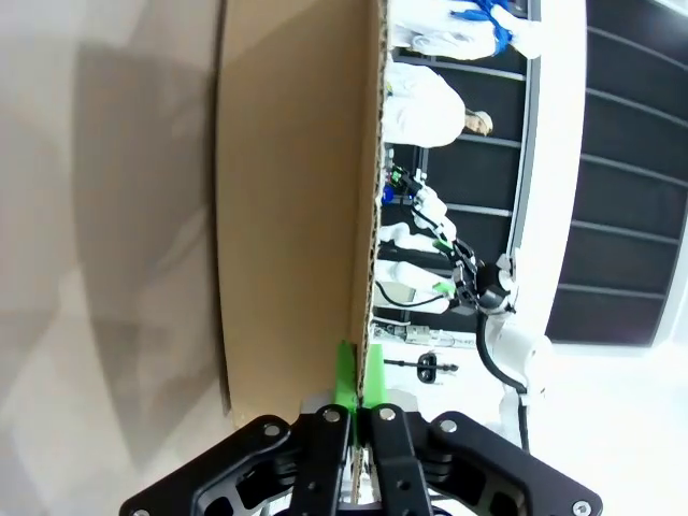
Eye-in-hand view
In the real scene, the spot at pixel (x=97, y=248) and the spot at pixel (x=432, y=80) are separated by 3.02 m, point to point.
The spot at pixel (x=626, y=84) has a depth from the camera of 3.60 m.
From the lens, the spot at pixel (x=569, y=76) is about 3.68 m away.
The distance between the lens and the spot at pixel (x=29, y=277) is 0.11 m.
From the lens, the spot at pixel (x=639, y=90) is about 3.59 m away.
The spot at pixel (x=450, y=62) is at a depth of 3.98 m.
